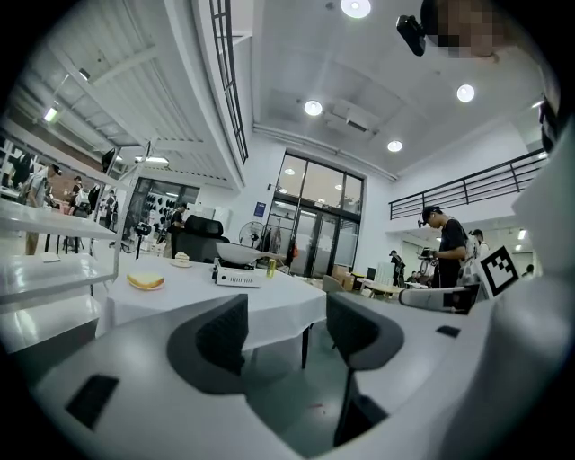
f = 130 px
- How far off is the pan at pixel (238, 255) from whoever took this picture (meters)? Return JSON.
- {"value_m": 0.742}
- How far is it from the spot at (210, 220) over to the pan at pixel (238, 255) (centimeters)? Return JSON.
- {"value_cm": 65.9}
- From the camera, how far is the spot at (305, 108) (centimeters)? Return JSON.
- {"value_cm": 316.0}
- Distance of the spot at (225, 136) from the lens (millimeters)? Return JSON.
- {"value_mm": 1996}
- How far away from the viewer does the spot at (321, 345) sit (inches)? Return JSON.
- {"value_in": 46.0}
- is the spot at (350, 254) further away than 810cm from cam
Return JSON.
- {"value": false}
